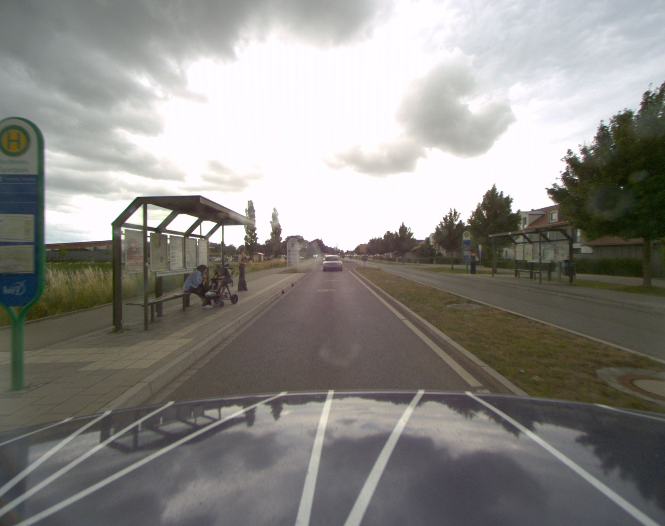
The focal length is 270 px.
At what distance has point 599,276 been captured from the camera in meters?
17.0

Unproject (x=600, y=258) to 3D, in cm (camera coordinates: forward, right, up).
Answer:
(1962, 1964, 37)

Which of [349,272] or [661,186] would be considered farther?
[349,272]

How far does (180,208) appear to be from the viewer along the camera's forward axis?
492 cm

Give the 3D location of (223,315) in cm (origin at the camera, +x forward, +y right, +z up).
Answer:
(704, -288, -136)

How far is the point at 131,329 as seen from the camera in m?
5.90

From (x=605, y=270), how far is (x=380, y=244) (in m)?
41.8

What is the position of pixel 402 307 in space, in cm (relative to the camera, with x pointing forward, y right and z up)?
(763, 198, -126)

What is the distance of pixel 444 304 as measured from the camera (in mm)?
8215

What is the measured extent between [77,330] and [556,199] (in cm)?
1601

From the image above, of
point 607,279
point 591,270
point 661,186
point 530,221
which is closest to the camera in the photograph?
point 661,186

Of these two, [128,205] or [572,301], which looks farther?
[572,301]

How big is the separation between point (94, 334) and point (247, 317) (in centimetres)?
308

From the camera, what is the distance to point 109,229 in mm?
4934

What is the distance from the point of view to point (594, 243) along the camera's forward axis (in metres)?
20.1

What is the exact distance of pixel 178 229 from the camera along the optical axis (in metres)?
6.78

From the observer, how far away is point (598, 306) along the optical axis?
8077 mm

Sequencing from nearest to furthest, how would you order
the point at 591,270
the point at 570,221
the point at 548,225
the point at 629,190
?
the point at 629,190 → the point at 570,221 → the point at 591,270 → the point at 548,225

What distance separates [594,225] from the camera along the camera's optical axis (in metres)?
9.47

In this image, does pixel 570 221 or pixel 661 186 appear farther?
pixel 570 221

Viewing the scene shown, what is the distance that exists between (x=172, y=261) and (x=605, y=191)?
13471 mm

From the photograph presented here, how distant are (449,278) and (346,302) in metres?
10.8

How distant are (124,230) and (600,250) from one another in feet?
91.2
